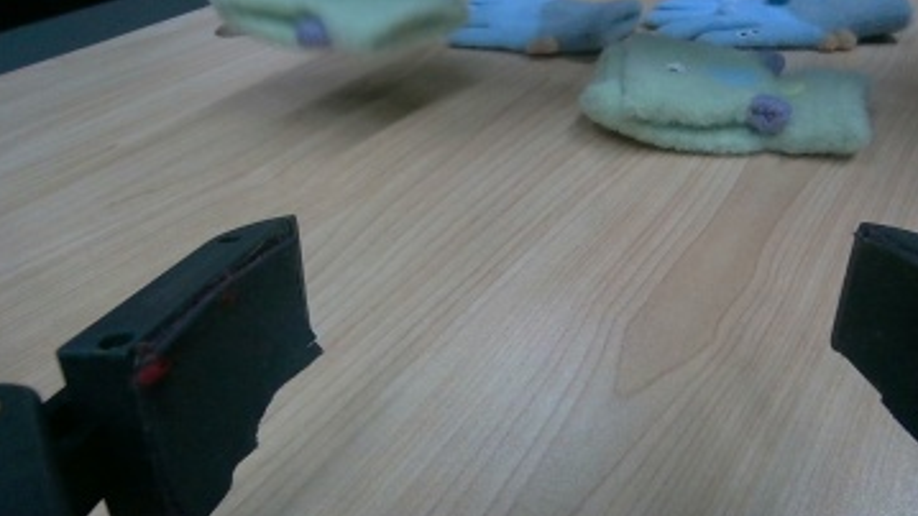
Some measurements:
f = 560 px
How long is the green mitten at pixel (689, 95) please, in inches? Somewhere around 4.3in.
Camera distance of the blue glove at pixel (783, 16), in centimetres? 31.0cm from the camera.
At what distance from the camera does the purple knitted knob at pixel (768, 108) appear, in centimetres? The depth is 21.8cm.
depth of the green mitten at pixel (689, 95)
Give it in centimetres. I'd say 22.5cm.
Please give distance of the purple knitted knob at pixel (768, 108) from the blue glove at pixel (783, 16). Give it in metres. It comes to 0.127m.
